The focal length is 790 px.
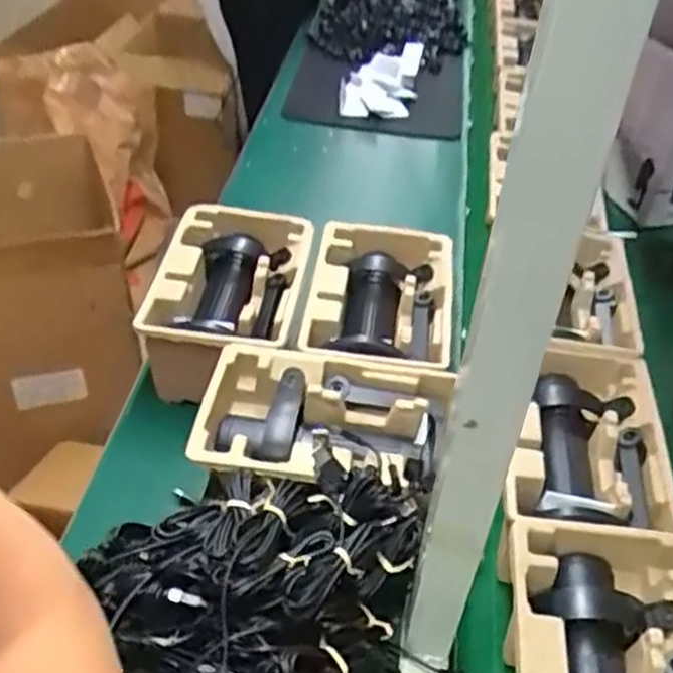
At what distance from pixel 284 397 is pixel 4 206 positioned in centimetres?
123.6

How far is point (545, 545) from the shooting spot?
2.067ft

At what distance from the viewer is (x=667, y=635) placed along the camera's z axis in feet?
1.85

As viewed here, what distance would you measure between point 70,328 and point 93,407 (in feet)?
0.51

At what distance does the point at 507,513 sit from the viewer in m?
0.62

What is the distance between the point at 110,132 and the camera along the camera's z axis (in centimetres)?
190.1

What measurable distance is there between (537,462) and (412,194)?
2.446 feet

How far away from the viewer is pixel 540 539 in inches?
24.69

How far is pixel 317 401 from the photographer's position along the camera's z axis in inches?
28.20

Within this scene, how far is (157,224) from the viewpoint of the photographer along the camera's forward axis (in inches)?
80.80

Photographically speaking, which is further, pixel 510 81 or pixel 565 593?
pixel 510 81

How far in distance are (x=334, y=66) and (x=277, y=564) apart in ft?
3.90

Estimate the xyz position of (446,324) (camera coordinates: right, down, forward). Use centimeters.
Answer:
(11.6, -1.2, 83.4)

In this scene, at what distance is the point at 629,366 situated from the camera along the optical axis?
76.8 cm

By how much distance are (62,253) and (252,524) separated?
0.92 meters

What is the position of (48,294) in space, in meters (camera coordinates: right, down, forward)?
(-0.488, -0.069, 1.384)

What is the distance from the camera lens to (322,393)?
715 mm

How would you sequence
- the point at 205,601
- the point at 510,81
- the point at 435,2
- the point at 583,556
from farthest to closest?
the point at 435,2 > the point at 510,81 > the point at 583,556 > the point at 205,601

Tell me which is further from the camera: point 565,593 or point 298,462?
point 298,462

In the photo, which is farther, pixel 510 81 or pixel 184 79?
pixel 184 79

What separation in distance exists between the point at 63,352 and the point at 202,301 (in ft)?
2.14

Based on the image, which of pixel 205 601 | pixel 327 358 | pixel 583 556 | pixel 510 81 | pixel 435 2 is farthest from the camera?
pixel 435 2

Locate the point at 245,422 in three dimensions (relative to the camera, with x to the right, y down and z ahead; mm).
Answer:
(-81, 77, 710)
